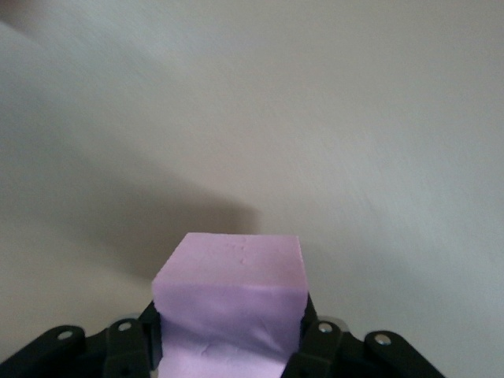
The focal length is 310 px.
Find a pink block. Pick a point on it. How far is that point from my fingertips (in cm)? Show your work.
Where the fingertips would meet: pixel (235, 307), depth ≈ 16.4 cm
Pink block: pixel (231, 291), depth ≈ 11.8 cm
Ahead = object depth − fingertip depth = 11.8 − 16.4 = -4.6 cm
Right of the fingertips ≈ 0.2 cm
Down from the fingertips ≈ -2.4 cm
Distance = √(ahead² + right² + down²) = √((-4.6)² + 0.2² + (-2.4)²) = 5.2 cm
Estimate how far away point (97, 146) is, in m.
0.198
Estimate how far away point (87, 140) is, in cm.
19.7
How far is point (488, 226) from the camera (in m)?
0.231
